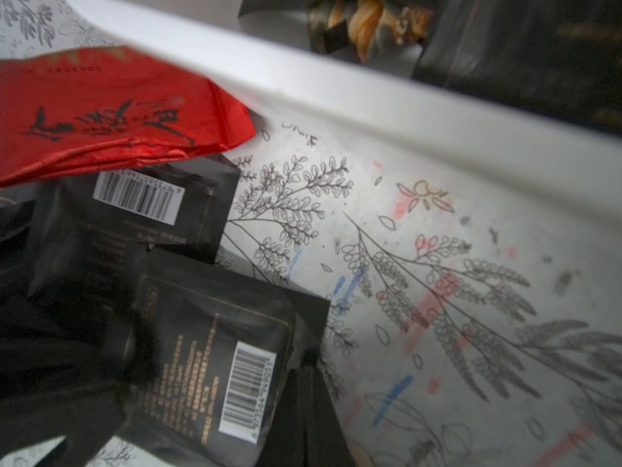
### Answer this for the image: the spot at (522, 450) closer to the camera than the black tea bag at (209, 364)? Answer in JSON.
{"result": true}

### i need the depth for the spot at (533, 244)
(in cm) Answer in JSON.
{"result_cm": 8.0}

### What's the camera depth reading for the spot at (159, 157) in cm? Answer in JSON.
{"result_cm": 10.1}

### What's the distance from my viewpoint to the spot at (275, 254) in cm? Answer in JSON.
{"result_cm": 10.7}

